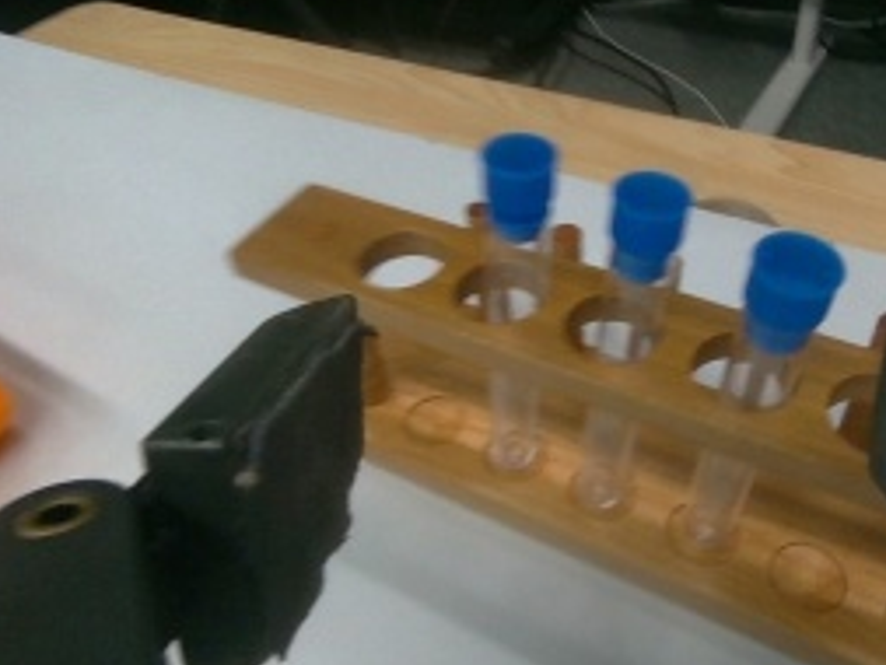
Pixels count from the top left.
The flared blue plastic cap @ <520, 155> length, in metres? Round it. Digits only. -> 0.02
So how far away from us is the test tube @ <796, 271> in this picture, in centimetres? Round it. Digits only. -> 13
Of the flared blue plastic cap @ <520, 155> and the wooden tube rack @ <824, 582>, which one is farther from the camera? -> wooden tube rack
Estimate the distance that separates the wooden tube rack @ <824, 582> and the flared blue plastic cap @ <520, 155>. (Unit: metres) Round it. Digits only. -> 0.14
